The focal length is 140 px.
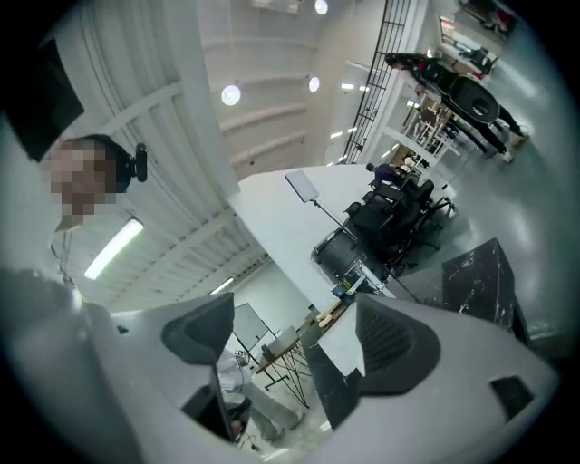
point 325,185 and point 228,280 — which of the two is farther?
point 228,280

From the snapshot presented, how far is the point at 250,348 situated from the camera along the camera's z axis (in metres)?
2.038

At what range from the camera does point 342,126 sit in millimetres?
5190

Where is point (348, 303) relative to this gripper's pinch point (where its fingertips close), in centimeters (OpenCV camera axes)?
(37.5, 42.6, 65.9)

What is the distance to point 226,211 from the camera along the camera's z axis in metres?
2.404

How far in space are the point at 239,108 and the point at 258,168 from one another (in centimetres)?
271.0

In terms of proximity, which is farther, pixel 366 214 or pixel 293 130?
pixel 293 130

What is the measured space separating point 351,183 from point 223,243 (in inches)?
137.28

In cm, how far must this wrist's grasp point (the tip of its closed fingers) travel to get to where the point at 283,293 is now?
507.0

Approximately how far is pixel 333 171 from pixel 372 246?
8.266 feet

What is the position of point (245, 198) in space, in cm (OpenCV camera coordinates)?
(-70.3, -46.2, 203.7)

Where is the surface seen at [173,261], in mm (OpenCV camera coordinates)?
(-1954, 565, 1843)

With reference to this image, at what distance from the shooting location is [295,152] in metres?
6.793

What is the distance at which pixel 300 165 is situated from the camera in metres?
7.462

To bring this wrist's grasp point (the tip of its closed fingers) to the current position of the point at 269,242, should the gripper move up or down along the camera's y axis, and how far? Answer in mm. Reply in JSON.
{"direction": "down", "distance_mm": 138}

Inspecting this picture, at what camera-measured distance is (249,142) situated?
4887 mm

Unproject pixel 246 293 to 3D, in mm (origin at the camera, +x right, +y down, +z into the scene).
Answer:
(-1605, 2372, 4541)

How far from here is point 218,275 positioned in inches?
148.28

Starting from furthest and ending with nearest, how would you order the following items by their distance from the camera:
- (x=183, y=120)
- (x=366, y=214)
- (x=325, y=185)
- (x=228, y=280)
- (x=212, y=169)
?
1. (x=228, y=280)
2. (x=325, y=185)
3. (x=366, y=214)
4. (x=212, y=169)
5. (x=183, y=120)

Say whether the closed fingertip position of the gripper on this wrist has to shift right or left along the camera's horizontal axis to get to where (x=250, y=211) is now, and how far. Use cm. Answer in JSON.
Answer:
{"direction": "left", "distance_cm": 56.6}

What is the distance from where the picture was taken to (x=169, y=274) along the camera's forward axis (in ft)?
7.787

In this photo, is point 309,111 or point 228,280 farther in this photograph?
point 309,111

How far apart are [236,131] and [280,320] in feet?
22.552

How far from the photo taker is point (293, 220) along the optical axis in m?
2.071

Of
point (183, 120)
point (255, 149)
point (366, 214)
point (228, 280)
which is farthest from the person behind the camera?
point (255, 149)

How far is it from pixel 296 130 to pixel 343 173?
4.180m

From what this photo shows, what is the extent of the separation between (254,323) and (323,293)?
8.206ft
